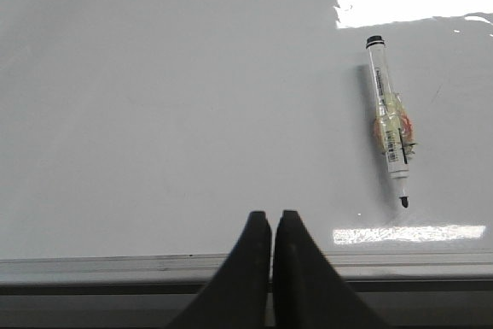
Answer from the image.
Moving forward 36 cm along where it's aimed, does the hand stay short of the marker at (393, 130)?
No.
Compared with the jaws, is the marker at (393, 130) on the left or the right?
Right.
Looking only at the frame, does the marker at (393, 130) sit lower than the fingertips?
No.
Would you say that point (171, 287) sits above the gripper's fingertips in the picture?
No.
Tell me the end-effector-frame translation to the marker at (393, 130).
Right 9.4 cm / down 4.6 cm / forward 19.8 cm.
